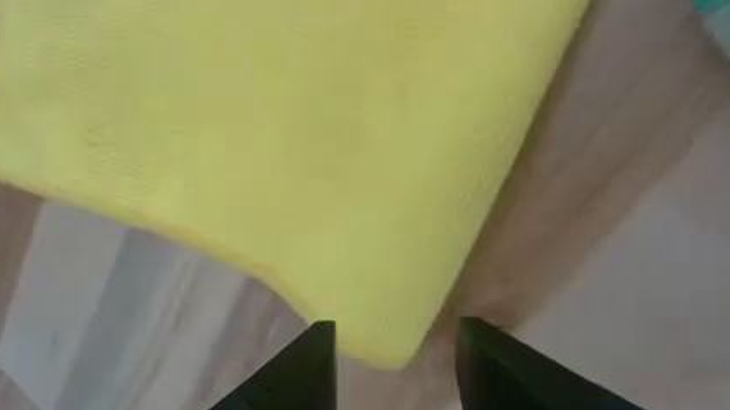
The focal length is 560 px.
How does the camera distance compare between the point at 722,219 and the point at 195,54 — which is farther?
the point at 195,54

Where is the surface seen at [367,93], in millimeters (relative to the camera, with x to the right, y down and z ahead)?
(0, -30, 155)

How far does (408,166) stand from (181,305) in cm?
10.9

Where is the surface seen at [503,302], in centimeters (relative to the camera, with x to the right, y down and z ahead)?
(3.8, 2.7, 15.6)

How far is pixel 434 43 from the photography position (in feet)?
0.478

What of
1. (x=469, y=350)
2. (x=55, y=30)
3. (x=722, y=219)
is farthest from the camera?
(x=55, y=30)

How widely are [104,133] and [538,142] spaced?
0.136 m

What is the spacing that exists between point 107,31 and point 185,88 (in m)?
0.031

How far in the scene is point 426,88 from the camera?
0.485 ft

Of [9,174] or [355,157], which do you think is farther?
[9,174]

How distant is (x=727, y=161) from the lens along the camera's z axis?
130 mm

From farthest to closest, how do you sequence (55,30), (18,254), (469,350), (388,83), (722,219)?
(18,254), (55,30), (388,83), (722,219), (469,350)

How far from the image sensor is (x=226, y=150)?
0.573ft

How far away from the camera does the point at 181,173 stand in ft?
0.592

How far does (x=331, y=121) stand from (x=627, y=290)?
3.55 inches

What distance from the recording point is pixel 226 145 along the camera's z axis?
17.4 centimetres

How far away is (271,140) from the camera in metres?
0.169

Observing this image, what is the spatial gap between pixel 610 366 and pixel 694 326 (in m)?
0.023

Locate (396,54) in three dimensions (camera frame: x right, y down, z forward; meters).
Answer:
(0.008, -0.039, 0.150)

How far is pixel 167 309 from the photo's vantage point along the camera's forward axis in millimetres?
209

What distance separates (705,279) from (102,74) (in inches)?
7.17

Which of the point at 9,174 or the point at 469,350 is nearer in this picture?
the point at 469,350

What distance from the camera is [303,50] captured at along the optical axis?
6.30 inches
